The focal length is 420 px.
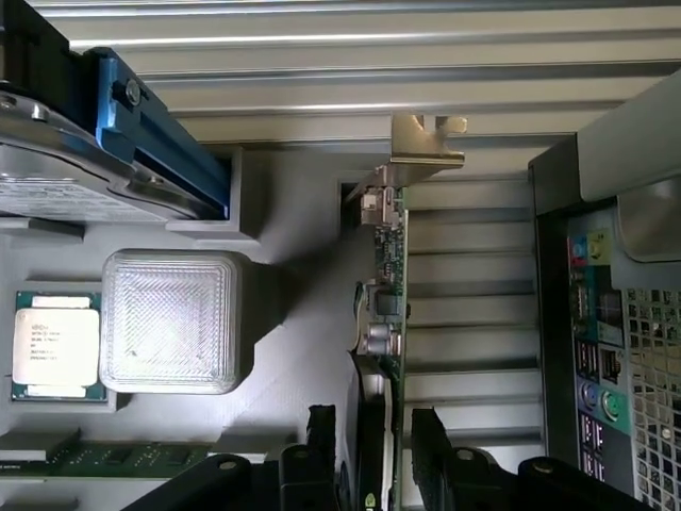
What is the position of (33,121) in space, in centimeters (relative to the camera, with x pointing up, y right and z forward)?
(2.8, -6.2, 8.3)

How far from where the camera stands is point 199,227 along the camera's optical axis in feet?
0.61

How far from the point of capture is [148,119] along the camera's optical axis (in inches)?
4.38

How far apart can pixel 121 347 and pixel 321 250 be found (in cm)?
14.7

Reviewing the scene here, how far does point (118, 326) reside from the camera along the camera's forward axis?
8.1cm

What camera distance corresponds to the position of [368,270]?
0.729ft

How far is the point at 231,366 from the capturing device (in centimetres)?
8.0

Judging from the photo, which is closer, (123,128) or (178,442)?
(123,128)

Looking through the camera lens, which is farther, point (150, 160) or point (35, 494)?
point (35, 494)

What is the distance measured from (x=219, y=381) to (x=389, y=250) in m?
0.10

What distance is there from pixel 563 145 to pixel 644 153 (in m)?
0.05

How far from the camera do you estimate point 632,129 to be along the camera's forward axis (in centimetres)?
14.2

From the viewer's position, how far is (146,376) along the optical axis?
0.08m

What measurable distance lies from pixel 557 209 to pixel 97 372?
0.766 ft

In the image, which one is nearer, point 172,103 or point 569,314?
point 569,314

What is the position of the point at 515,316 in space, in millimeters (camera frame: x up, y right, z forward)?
(-31, 96, 227)

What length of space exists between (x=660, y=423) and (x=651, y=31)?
21.6 centimetres

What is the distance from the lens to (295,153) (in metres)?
0.23

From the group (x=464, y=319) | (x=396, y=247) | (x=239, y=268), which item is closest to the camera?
(x=239, y=268)

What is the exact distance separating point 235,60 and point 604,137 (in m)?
0.19

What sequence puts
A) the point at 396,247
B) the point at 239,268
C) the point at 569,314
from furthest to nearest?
the point at 569,314, the point at 396,247, the point at 239,268

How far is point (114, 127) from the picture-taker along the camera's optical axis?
0.09m

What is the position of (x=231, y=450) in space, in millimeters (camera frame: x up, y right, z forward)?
(-91, -51, 198)
